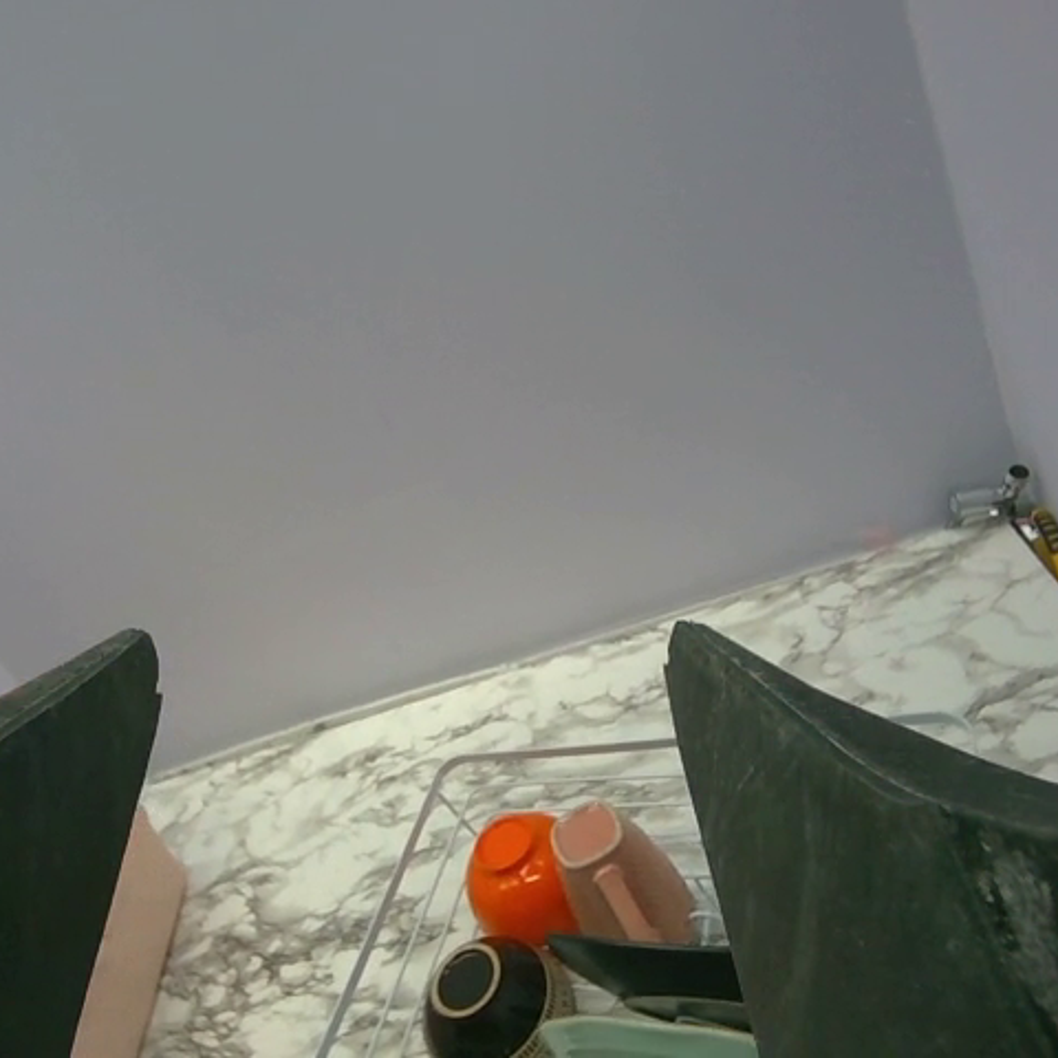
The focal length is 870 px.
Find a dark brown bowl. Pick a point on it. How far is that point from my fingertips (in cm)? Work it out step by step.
Where the fingertips would meet: at (409, 648), depth ~ 14.9 cm
Dark brown bowl: at (494, 990), depth ~ 57.3 cm
Ahead = object depth - fingertip depth = 57.3 - 14.9 = 42.4 cm
Right of the fingertips ~ 4.0 cm
Down from the fingertips ~ 28.5 cm
Distance = sqrt(ahead**2 + right**2 + down**2) = sqrt(42.4**2 + 4.0**2 + 28.5**2) = 51.2 cm
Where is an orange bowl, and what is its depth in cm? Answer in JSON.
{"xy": [514, 876], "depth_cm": 65.4}
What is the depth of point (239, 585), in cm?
103.2
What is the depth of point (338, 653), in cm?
106.6
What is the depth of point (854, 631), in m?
0.80
